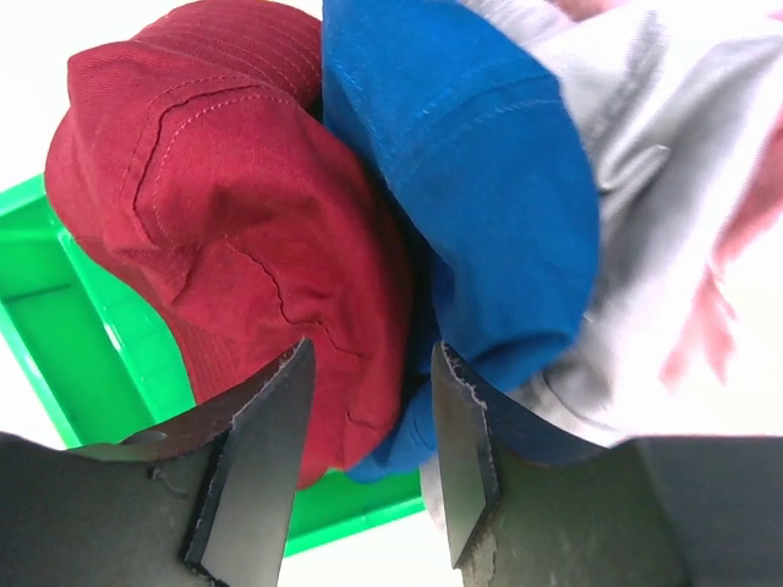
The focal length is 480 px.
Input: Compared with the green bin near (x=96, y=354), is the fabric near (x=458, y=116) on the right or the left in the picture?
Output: right
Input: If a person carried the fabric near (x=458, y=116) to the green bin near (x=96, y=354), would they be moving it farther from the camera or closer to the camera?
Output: farther
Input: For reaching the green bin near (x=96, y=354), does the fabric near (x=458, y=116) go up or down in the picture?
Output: down
